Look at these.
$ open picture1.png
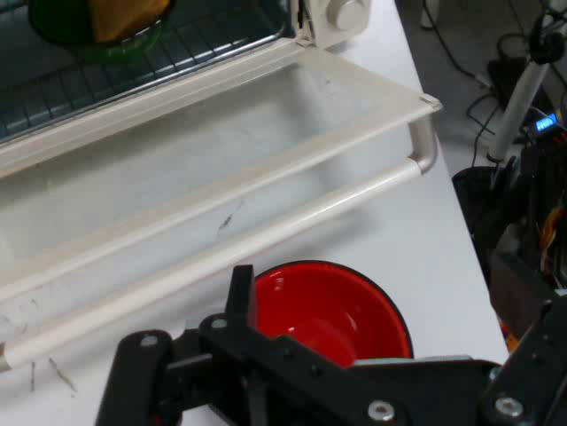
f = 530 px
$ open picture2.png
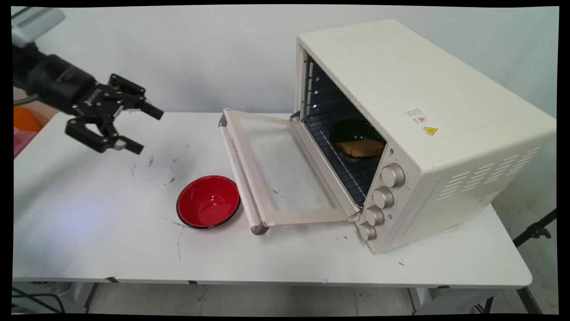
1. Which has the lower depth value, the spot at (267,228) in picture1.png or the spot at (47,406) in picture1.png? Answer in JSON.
{"answer": "spot at (267,228) in picture1.png"}
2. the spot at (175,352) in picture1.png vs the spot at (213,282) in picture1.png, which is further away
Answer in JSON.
{"answer": "spot at (213,282) in picture1.png"}
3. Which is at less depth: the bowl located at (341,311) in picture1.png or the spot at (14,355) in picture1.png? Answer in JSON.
{"answer": "spot at (14,355) in picture1.png"}
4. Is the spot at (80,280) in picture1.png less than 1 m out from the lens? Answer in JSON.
{"answer": true}
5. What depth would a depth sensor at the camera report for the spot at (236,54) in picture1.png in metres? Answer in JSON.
{"answer_m": 0.611}
